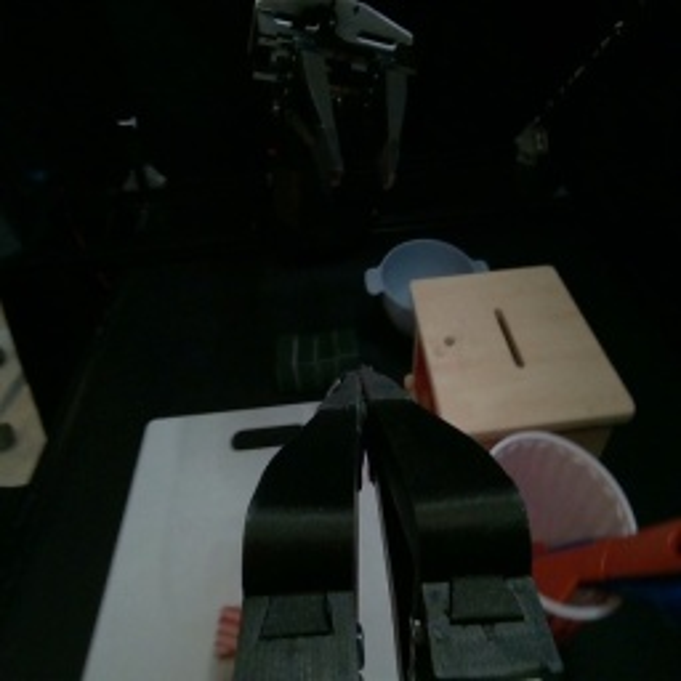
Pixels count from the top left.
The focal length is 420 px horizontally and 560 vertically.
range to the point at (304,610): 7 centimetres
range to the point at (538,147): 76 centimetres
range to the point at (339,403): 11 centimetres
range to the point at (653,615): 35 centimetres
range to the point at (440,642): 7 centimetres
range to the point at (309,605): 7 centimetres
